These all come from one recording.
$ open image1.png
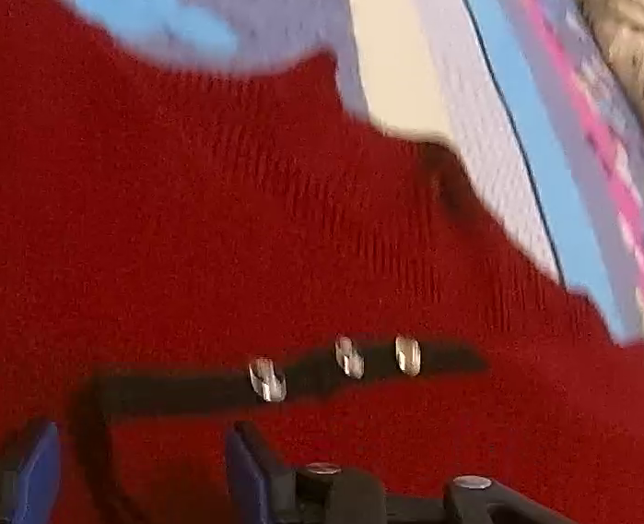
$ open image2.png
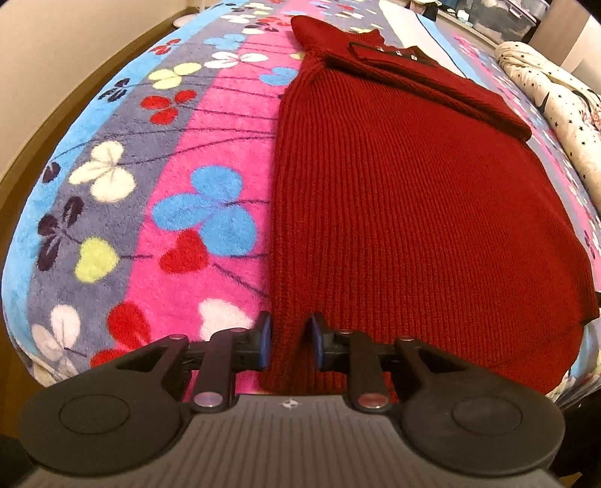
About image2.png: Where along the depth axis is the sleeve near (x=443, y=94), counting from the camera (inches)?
13.6
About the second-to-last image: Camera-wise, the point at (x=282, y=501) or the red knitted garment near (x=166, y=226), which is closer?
point at (x=282, y=501)
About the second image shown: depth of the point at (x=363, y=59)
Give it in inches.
13.0
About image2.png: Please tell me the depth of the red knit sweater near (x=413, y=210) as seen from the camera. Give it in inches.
8.7
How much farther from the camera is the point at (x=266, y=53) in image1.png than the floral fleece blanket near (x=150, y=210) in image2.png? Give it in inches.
7.5
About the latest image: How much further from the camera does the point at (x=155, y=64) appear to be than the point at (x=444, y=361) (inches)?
8.0
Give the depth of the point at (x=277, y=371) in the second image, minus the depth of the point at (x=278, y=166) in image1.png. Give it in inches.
-5.6
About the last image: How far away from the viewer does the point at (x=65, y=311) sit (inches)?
5.7
